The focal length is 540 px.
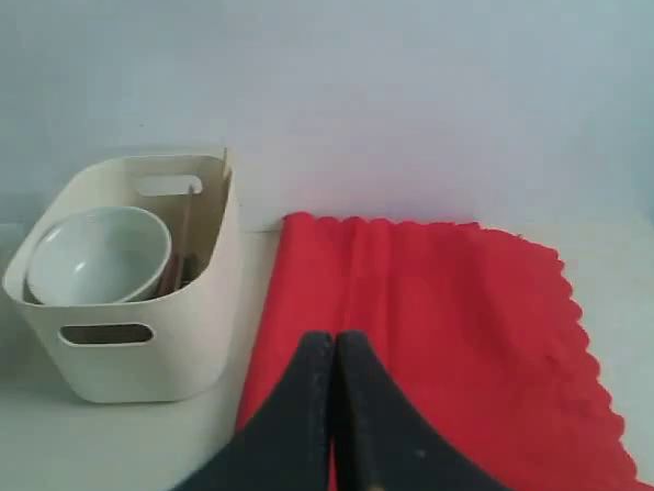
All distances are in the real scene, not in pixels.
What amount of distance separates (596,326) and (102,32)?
605 millimetres

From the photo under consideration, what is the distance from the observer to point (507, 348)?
543 millimetres

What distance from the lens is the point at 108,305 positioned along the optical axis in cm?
43.3

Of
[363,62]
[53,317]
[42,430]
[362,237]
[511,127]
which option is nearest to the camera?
[53,317]

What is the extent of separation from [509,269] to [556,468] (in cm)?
24.8

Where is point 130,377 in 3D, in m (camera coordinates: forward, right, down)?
(0.501, -0.179, 0.119)

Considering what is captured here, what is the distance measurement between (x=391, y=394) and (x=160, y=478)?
445 mm

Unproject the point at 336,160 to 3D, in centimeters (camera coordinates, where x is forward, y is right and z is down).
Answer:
(66.4, 1.2, -10.5)

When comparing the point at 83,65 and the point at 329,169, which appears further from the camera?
the point at 329,169

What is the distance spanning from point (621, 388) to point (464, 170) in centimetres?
29.1

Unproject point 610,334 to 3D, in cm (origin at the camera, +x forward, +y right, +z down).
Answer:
(57.2, 29.5, 9.2)

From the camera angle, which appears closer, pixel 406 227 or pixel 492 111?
pixel 492 111

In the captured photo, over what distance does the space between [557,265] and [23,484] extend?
0.589 metres

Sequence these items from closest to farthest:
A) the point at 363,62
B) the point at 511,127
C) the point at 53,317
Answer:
the point at 53,317 < the point at 363,62 < the point at 511,127

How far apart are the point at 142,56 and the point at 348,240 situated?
322mm

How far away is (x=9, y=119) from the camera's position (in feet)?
2.095

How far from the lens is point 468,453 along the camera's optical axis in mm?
462

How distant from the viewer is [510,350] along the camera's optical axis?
1.771 ft

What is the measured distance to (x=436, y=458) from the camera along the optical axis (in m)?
0.072

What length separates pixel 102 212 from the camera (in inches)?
21.63

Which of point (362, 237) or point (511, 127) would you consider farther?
point (362, 237)

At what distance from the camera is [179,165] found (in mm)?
629

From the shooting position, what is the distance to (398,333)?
57.4 cm
